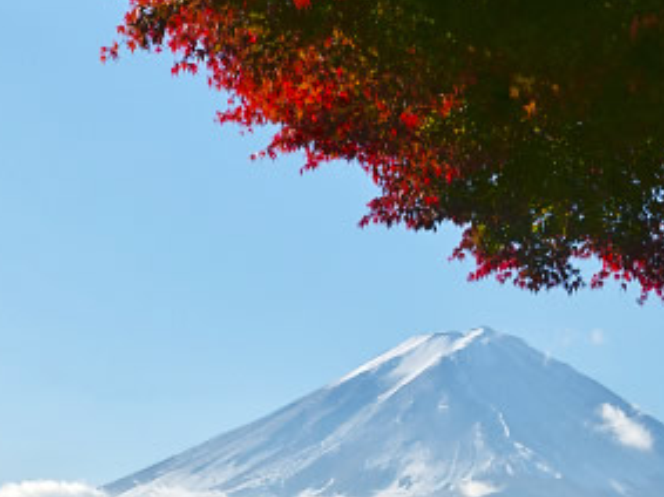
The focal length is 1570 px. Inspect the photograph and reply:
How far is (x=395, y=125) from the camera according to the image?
619cm

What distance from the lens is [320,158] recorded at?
21.5ft

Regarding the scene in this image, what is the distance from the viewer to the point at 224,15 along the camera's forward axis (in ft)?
18.6

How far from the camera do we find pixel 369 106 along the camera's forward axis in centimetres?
608

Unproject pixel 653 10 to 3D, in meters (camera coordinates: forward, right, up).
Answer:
(5.05, 1.03, 0.76)

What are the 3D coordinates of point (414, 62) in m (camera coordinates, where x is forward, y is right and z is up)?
(5.65, 0.29, 0.67)

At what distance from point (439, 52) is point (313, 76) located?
60cm

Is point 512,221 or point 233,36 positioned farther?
point 512,221

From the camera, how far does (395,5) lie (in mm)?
5470

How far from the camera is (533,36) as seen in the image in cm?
525

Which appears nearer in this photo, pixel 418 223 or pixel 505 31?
pixel 505 31

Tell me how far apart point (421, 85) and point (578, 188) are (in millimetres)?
1108

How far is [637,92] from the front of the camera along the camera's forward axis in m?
5.66

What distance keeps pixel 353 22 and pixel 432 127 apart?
29.1 inches

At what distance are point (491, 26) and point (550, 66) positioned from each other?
284 millimetres

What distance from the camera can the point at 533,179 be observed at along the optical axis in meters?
6.44

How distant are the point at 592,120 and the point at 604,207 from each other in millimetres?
872

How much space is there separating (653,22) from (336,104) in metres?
1.62

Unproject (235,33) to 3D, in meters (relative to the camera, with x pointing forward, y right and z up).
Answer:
(5.82, -0.35, 0.79)

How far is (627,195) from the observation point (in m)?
6.68

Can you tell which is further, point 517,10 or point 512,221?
point 512,221
